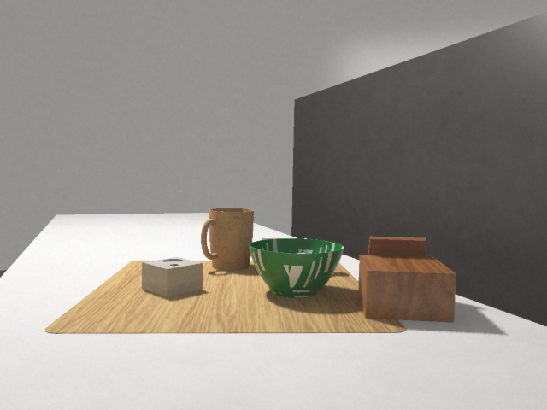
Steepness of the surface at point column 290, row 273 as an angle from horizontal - 64°
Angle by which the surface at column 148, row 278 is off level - 90°
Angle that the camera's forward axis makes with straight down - 86°
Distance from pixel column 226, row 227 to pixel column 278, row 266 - 20 centimetres
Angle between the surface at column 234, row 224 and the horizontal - 89°
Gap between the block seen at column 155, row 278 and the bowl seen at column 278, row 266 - 7 centimetres
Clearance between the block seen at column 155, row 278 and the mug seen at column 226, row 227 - 7 centimetres
